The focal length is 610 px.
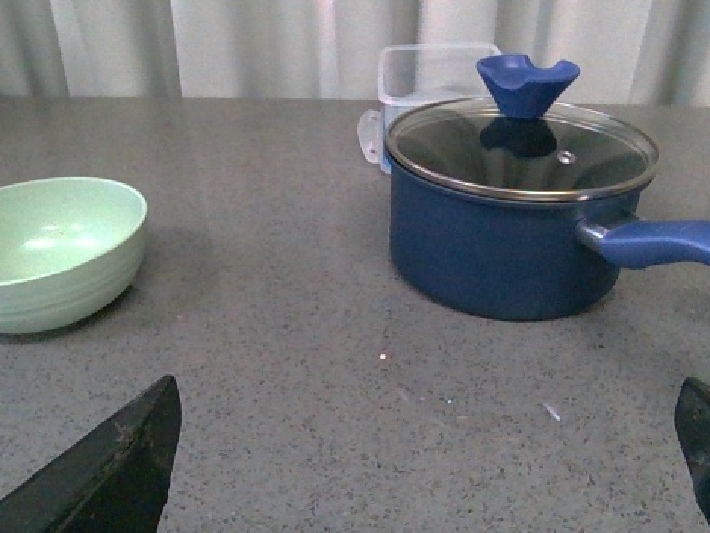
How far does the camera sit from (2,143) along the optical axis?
64.7 cm

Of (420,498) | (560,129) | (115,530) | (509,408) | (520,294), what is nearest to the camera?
(115,530)

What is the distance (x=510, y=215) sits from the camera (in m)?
0.328

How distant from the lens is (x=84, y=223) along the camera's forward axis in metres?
0.429

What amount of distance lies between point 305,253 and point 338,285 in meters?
0.051

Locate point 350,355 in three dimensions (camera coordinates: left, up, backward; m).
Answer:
(0.002, -0.051, -0.348)

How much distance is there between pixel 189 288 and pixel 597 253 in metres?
0.259

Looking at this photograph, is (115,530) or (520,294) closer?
(115,530)

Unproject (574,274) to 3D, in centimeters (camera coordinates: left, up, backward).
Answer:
(-12.9, -0.5, -35.0)

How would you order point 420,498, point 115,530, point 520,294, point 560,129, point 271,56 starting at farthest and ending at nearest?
point 271,56 → point 560,129 → point 520,294 → point 420,498 → point 115,530

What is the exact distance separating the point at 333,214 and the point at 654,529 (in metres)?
0.326

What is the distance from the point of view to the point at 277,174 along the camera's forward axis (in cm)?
57.1

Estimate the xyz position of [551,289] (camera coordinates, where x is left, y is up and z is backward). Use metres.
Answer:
(-0.116, -0.014, -0.354)

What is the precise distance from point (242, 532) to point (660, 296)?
0.980 ft

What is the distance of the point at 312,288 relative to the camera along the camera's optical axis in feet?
1.333

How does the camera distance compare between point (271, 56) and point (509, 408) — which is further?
point (271, 56)

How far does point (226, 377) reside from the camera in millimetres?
332

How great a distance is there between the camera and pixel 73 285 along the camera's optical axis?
334 mm

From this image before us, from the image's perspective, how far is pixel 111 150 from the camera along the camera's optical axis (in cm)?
62.8

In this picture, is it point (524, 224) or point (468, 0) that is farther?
point (468, 0)

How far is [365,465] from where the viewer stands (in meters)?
0.281

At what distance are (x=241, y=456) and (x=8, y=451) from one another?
0.112 metres

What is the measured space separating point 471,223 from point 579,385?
0.106 meters
